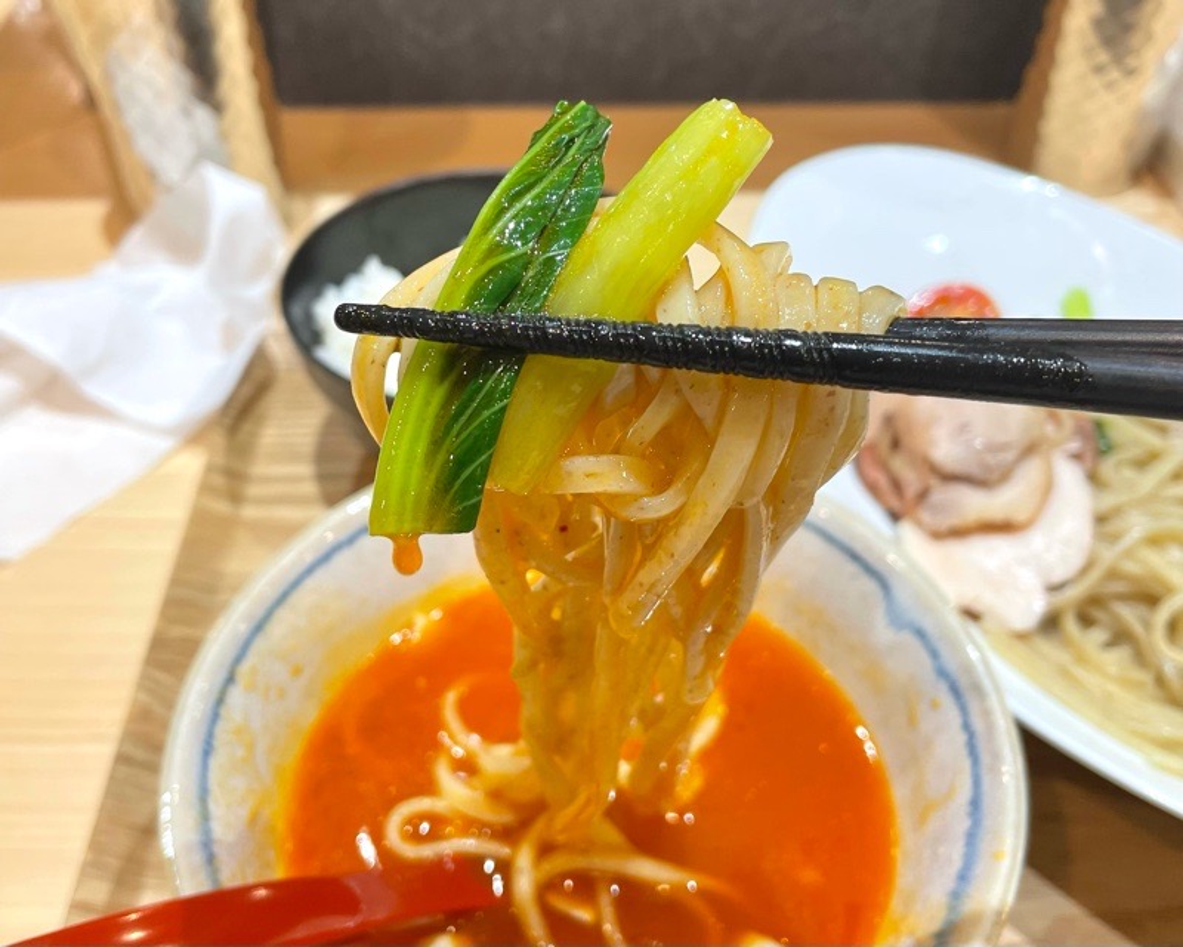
Question: Give the depth of the tomato slice relative to the camera. [centimeters] Leave out the unit.
Answer: 46.5

Question: What is the direct line distance between the tomato slice @ (x=953, y=302) and the dark bowl @ (x=386, y=237)? [centimeters] Leave out the unit.
Answer: 18.4

